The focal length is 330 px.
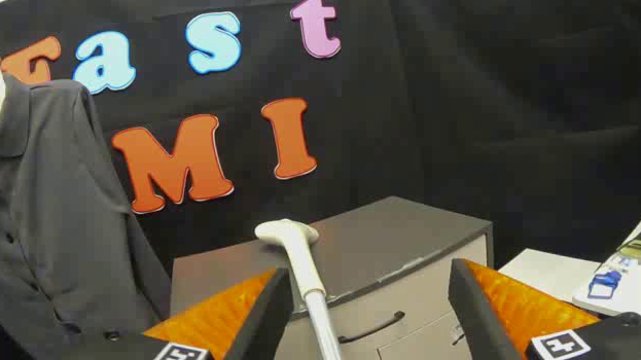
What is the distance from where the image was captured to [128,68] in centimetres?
91.3

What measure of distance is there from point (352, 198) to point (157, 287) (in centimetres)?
92.2

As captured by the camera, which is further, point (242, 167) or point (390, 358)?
point (242, 167)

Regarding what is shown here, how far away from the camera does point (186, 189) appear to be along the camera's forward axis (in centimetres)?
106.9

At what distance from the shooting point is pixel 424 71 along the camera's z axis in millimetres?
1254

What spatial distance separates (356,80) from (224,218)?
2.558ft

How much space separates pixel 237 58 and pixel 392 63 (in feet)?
2.14

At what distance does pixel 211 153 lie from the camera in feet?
3.56

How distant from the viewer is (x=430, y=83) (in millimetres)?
1249

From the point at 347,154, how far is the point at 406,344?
0.90 meters

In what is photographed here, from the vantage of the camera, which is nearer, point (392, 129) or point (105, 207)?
point (105, 207)

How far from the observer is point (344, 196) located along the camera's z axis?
129.3 cm

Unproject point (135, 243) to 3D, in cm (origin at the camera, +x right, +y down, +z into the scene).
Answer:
(-29.9, 12.9, 46.4)

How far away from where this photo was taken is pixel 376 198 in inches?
52.83

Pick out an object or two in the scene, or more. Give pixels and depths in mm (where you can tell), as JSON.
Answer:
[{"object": "grey shirt", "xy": [28, 203]}, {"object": "grey cabinet", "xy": [369, 307], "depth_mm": 435}, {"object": "garment steamer", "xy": [300, 254]}]

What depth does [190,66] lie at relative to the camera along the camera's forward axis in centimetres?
100.1

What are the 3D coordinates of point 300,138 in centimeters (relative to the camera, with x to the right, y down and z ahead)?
(-7.2, -17.1, 119.5)
